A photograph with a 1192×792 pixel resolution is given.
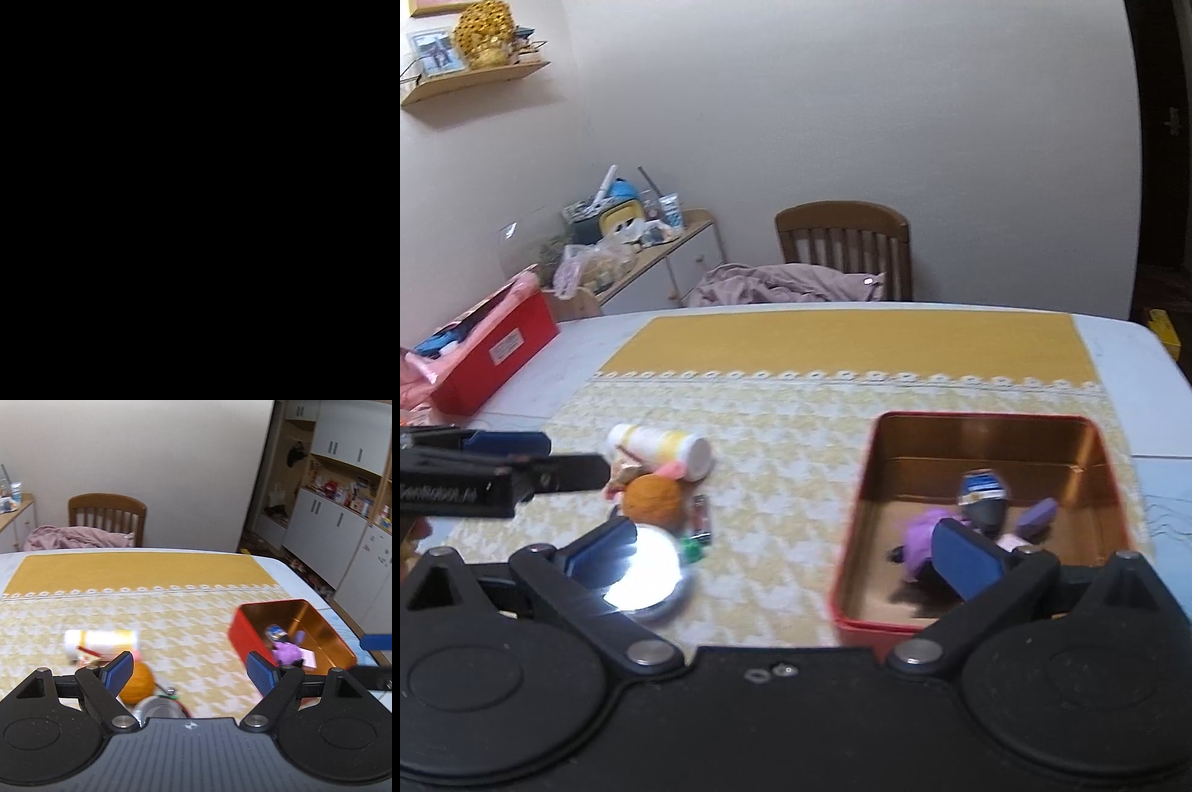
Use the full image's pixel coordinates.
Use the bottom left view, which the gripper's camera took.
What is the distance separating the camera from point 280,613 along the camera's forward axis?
440 mm

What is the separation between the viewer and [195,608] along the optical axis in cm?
45.0

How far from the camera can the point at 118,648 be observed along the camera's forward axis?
28.9cm

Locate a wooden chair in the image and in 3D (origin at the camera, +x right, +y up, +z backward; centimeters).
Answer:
(108, 518), at (-46.3, 41.7, -108.8)

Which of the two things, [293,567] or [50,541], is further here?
[293,567]

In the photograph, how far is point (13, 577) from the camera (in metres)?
0.408

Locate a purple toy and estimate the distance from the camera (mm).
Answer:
[286, 652], 323 mm

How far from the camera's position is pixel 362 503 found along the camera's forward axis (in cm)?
168.0

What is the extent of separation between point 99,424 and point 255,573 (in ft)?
3.412

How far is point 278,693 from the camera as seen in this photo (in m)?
0.076

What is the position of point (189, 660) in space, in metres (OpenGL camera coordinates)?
(-0.010, -0.101, -0.344)

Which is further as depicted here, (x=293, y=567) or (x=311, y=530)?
(x=293, y=567)

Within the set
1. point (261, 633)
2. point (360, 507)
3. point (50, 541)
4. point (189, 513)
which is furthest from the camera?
point (360, 507)

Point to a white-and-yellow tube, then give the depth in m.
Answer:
[102,641], 0.286 m

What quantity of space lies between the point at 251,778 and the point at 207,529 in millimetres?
1434

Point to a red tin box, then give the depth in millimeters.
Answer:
(236, 631), 374 millimeters

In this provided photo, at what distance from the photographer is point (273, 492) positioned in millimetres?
2856

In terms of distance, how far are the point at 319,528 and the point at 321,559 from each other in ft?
1.095

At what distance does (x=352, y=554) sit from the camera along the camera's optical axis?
176.2 centimetres

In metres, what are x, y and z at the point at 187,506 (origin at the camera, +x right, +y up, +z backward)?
(-0.047, 0.524, -1.258)

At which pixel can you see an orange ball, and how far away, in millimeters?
(138, 684), 243 millimeters

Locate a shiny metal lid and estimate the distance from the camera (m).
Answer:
(159, 707), 0.228 m

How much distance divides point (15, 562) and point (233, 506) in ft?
4.086
